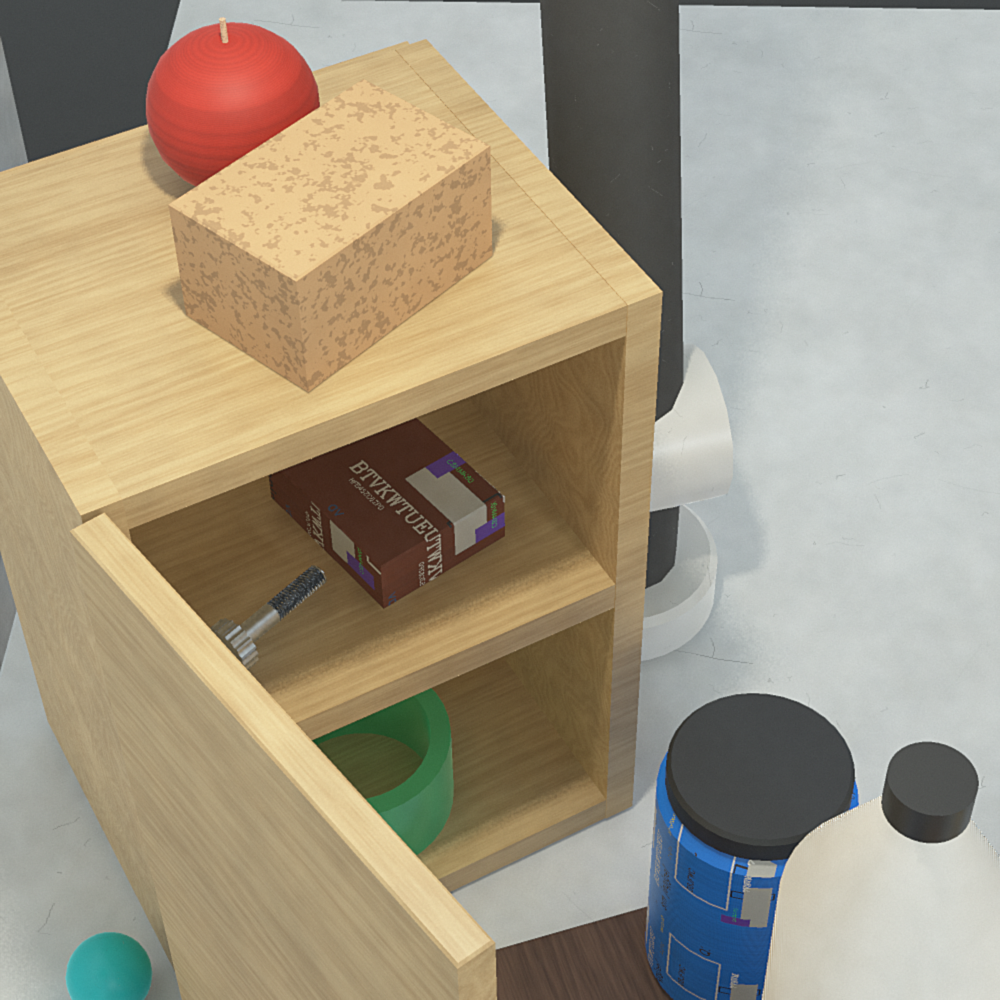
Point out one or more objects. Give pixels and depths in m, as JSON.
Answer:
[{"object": "bolt", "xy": [266, 617], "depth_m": 0.889}, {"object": "box", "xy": [393, 508], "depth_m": 0.915}]

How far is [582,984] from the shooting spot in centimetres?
98.5

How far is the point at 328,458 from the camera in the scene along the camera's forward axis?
3.075 feet

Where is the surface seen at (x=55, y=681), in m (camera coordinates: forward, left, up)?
(0.993, 0.212, -0.087)

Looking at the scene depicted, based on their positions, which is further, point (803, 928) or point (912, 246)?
point (912, 246)

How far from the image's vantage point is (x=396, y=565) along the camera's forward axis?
0.898 m

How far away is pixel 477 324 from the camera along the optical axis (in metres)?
0.795

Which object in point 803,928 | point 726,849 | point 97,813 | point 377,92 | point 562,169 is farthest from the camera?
point 97,813

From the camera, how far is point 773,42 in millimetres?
1522

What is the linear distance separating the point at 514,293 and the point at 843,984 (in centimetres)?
28.6

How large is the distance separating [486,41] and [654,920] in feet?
2.573

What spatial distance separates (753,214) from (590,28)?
1.633 ft

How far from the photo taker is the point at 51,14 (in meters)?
2.913

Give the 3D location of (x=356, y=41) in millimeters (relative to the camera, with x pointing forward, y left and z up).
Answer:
(1529, 106, 337)

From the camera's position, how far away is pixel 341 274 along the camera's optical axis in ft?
2.459

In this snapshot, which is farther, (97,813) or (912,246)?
(912,246)

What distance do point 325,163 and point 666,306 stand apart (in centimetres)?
26.6

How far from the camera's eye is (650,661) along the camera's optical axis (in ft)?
3.685
